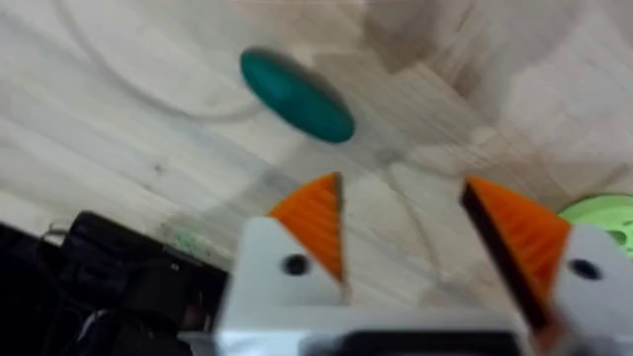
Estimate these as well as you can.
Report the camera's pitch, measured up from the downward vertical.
37 degrees.
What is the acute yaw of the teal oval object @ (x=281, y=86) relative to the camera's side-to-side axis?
40 degrees.
